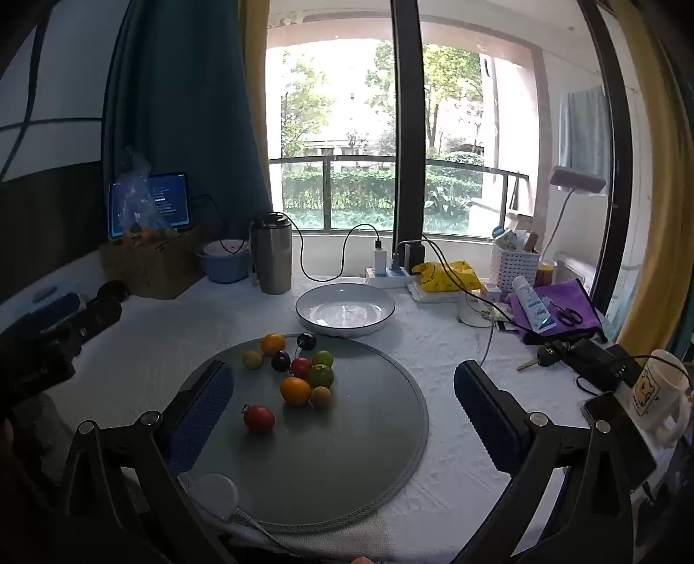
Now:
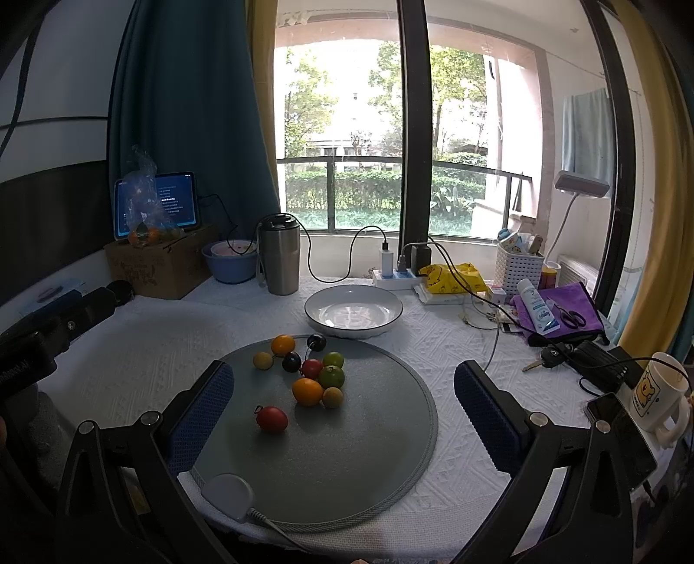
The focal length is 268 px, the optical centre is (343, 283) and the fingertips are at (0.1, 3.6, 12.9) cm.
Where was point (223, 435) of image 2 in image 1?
[222, 435]
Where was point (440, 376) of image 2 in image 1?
[432, 375]
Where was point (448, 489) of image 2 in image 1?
[439, 491]
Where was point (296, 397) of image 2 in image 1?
[284, 396]
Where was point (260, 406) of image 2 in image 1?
[247, 405]
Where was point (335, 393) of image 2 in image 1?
[323, 392]
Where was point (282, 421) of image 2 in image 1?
[269, 421]
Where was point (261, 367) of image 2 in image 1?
[250, 366]
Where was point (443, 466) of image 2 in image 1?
[434, 467]
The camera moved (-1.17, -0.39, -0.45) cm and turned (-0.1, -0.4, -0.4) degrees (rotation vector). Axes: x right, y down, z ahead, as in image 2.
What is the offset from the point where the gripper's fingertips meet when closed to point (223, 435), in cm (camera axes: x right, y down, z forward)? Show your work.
Same point in image 1: (222, 435)
Lens distortion: too large to triangulate
Depth ≈ 24.1 cm
Right of the camera ≈ -13.3 cm
Down from the camera ≈ 16.8 cm
From the fingertips = (right, down, depth) - fingertips = (-13.3, 16.8, 24.1) - (0.1, 3.6, 12.9) = (-13.4, 13.2, 11.2) cm
Between the fingers? no
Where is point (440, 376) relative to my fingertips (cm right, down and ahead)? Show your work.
Same point in image 1: (432, 375)
Lens distortion: small
Without the rotation = (432, 375) rotated by (0.1, 0.4, 0.4) degrees = (433, 375)
Shift in x = 433 - 440 = -7 px, too small to triangulate
Depth ≈ 33.7 cm
Right of the camera ≈ 13.4 cm
Down from the camera ≈ 12.8 cm
From the fingertips = (right, down, depth) - fingertips = (13.4, 12.8, 33.7) - (0.1, 3.6, 12.9) = (13.3, 9.2, 20.8) cm
Between the fingers? no
